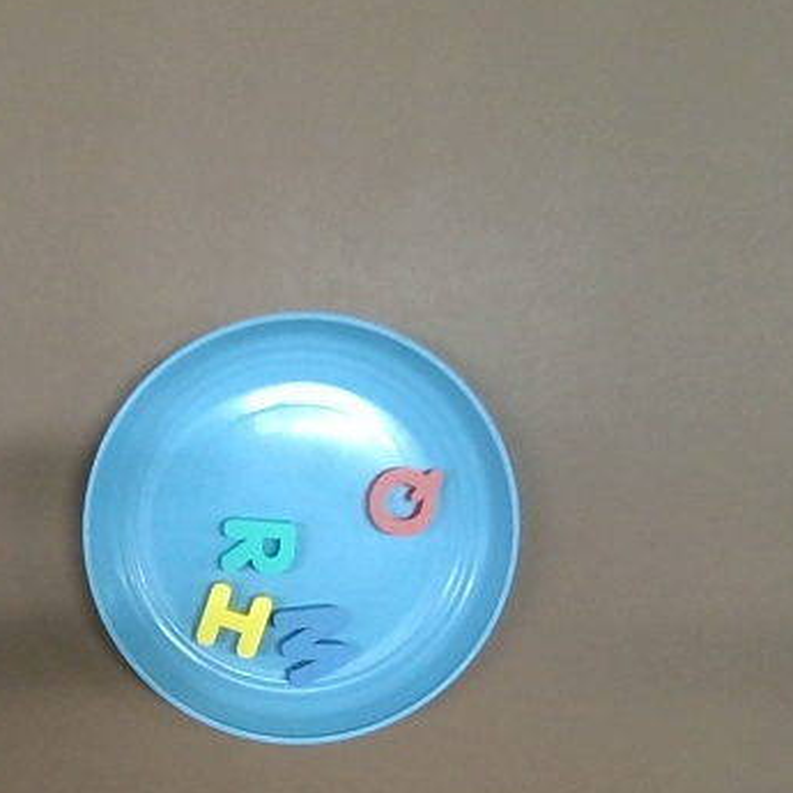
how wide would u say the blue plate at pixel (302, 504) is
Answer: Around 19.8 cm.
